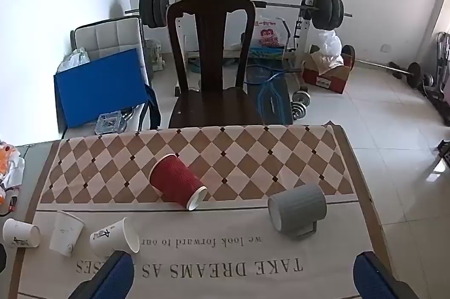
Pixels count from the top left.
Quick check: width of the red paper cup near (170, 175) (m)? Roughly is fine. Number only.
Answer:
0.08
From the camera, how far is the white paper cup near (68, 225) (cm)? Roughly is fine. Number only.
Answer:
47
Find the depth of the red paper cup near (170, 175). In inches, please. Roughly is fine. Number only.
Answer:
22
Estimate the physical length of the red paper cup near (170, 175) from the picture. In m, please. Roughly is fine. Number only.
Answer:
0.13
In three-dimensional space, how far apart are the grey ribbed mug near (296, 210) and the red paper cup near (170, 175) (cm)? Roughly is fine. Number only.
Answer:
27
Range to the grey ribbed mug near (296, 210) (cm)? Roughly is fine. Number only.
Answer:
51
